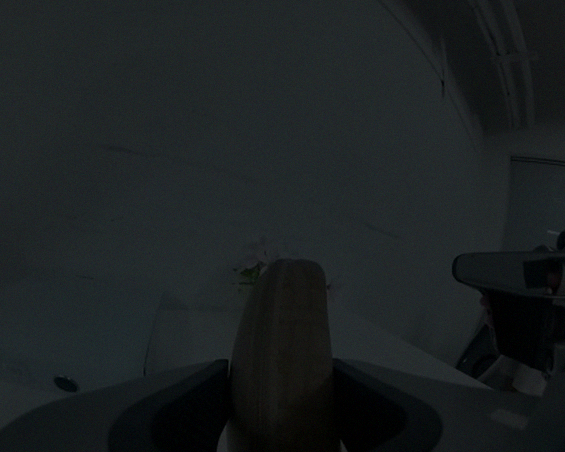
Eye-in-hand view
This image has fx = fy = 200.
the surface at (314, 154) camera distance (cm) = 52
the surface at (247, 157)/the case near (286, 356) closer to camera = case near (286, 356)
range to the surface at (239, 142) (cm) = 43
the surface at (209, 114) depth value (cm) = 39
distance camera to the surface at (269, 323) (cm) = 9
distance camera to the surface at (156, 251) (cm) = 35
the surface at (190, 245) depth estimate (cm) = 39
